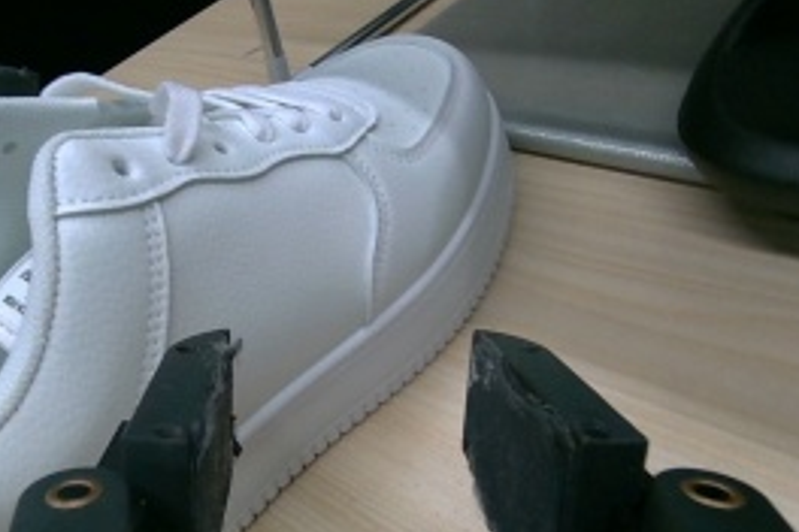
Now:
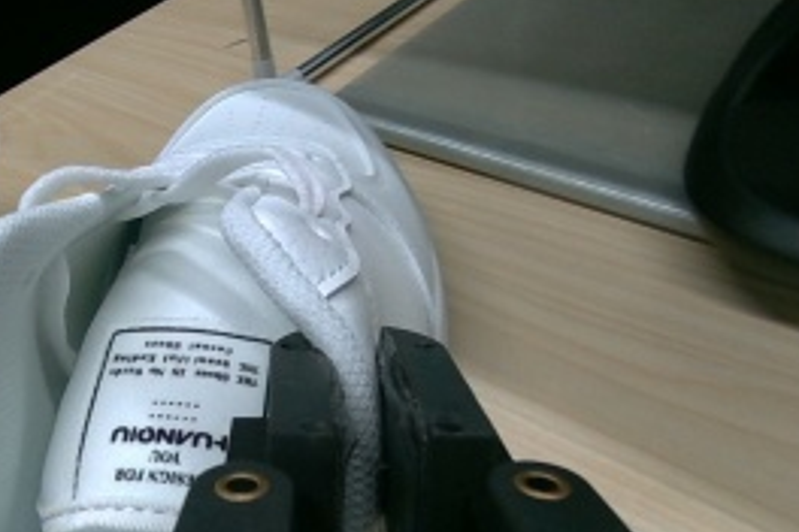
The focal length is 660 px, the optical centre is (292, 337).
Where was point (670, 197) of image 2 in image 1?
[670, 147]
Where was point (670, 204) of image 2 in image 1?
[669, 152]
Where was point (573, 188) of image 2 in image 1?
[575, 148]
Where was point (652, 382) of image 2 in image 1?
[654, 317]
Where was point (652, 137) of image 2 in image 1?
[653, 96]
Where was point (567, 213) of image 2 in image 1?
[571, 172]
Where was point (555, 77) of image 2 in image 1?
[558, 51]
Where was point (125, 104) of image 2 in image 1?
hidden
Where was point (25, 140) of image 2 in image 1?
hidden
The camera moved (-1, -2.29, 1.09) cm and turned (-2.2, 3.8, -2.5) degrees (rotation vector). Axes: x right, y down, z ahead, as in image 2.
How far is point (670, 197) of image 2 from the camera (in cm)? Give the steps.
In image 1: (670, 147)
Lens distortion: small
Without the rotation = (670, 147) rotated by (2.2, -3.8, 2.5) degrees = (626, 142)
Shift in y = 142 - 197 = -55 px
Pixels from centre = 142 - 337 = -195 px
Depth = (focal length * move down - pixels from centre * move ahead) / shift = (660 * (-2.29) - (-195) * 1.09) / (-55) = (-1511.4 - (-212.55)) / (-55) = -1298.85 / (-55) = 23.6 cm
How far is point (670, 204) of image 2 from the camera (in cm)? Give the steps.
In image 1: (669, 152)
Lens distortion: small
Without the rotation = (669, 152) rotated by (2.2, -3.8, 2.5) degrees = (625, 147)
Shift in y = 147 - 204 = -57 px
Pixels from centre = 147 - 337 = -190 px
Depth = (focal length * move down - pixels from centre * move ahead) / shift = (660 * (-2.29) - (-190) * 1.09) / (-57) = (-1511.4 - (-207.1)) / (-57) = -1304.3 / (-57) = 22.9 cm
